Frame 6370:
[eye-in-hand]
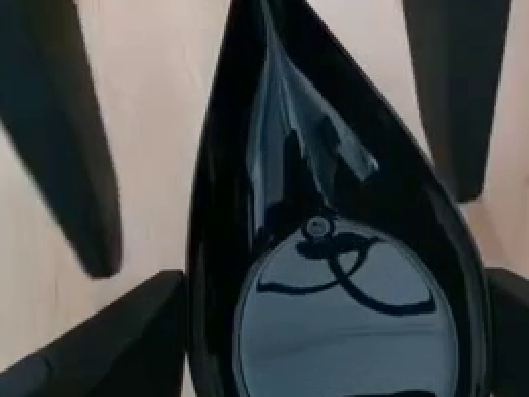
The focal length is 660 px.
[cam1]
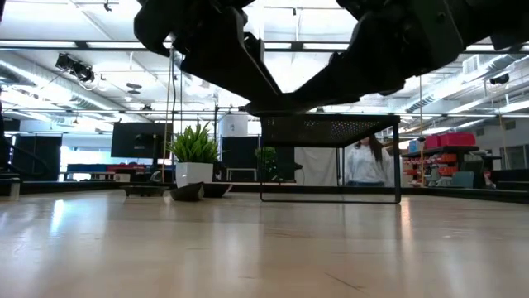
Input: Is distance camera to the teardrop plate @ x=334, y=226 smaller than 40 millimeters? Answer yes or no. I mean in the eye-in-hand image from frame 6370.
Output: No.
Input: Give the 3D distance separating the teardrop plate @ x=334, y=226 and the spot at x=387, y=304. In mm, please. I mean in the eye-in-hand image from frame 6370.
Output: 14
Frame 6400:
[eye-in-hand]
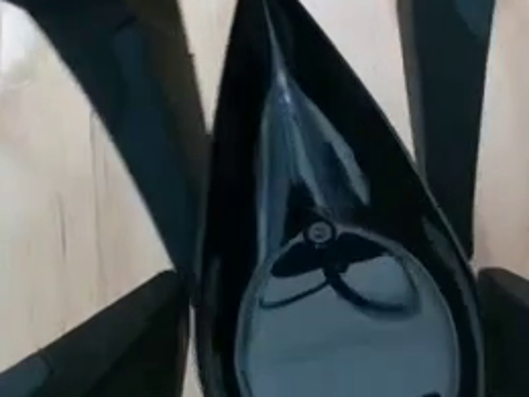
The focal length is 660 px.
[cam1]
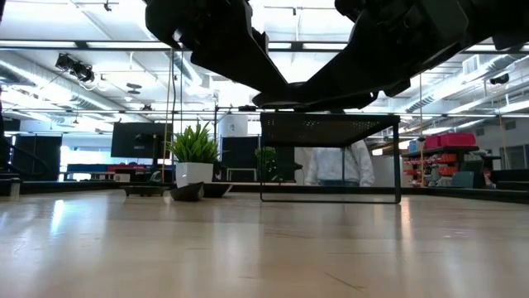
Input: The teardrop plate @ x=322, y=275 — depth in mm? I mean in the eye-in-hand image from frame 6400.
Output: 101
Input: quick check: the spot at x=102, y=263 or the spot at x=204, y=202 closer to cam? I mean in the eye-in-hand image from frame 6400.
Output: spot at x=204, y=202
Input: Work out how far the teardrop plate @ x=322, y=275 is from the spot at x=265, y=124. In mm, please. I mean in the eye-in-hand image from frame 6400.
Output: 25
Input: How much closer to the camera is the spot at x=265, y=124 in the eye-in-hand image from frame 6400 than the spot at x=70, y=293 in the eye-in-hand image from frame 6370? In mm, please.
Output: 137
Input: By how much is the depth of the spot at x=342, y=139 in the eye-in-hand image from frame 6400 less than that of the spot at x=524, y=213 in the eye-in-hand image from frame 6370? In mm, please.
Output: 103
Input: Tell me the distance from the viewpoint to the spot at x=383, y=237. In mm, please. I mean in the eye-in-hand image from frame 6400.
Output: 102
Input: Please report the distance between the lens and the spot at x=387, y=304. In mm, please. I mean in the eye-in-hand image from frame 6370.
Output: 100
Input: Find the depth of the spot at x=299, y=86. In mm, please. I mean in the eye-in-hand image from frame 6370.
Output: 104
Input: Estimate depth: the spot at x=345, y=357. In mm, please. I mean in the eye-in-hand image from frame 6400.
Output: 99
